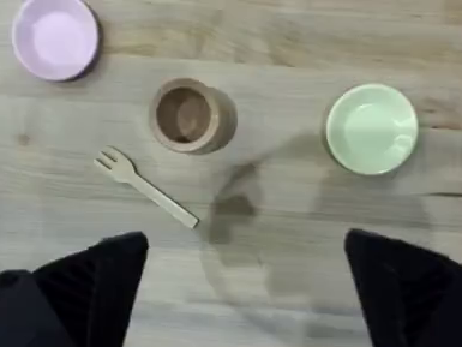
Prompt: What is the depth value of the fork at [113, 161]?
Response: Approximately 41.4cm

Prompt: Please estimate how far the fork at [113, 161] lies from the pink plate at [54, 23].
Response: Approximately 13.5cm

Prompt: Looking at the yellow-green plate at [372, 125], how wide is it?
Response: Approximately 8.0cm

